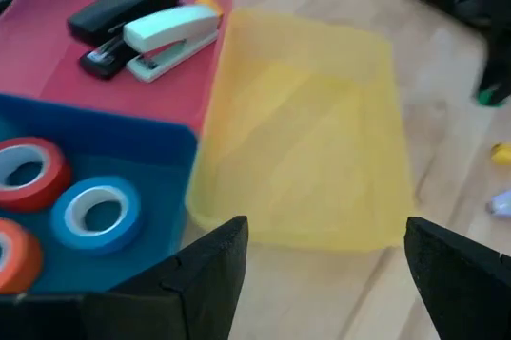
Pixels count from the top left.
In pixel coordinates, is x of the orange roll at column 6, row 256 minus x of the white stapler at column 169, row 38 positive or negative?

negative

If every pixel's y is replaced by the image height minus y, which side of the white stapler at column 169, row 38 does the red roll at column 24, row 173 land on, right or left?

left

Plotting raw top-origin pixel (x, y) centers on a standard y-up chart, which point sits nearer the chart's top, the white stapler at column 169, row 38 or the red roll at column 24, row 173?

the red roll

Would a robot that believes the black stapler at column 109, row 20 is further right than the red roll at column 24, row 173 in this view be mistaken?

no

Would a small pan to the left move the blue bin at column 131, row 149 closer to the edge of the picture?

no

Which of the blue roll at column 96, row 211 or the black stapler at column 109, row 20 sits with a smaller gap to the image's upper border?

the black stapler

